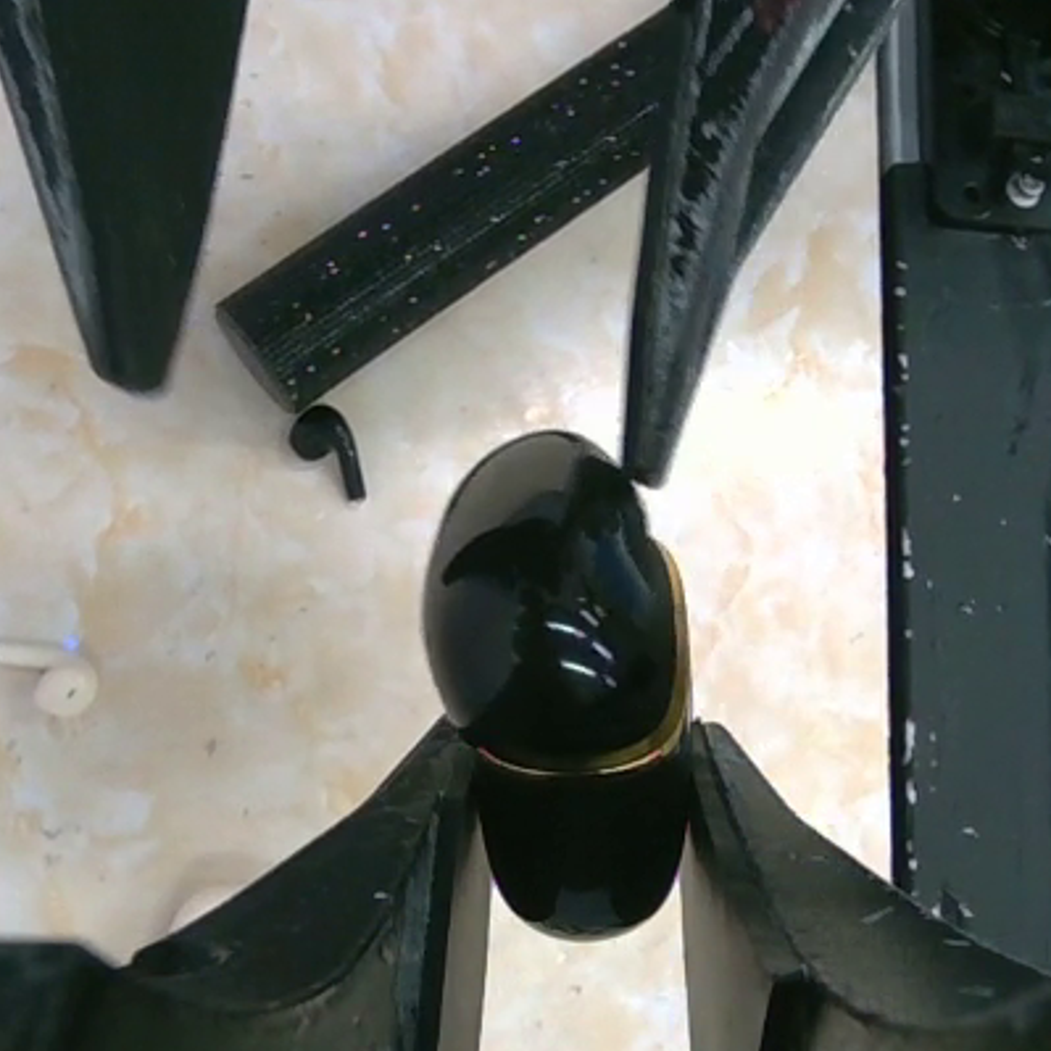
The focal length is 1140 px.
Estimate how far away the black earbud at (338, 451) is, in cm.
33.9
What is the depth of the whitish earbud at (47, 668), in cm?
34.2
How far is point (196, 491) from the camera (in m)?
0.35
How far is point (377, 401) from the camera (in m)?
0.36
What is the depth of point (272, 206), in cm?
36.3
